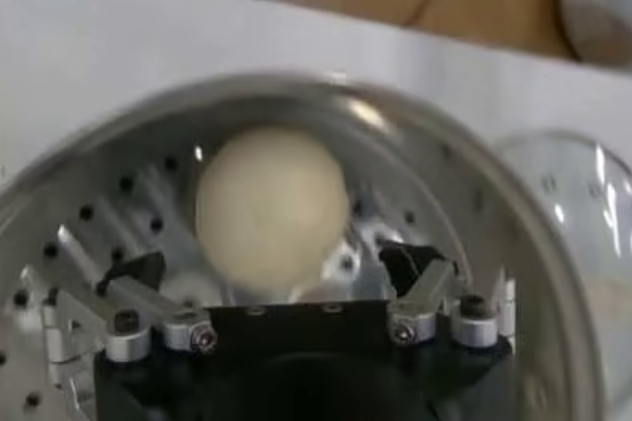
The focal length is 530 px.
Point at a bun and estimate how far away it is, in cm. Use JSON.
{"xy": [272, 199], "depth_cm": 22.5}
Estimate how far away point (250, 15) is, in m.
0.420
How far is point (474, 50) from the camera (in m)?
0.477
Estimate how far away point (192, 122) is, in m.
0.252
